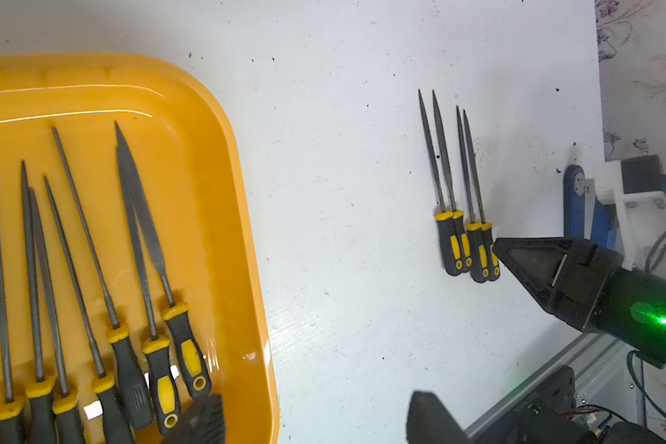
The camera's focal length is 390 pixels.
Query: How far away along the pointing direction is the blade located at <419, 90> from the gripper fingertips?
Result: 314 mm
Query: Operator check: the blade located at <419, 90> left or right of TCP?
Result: right
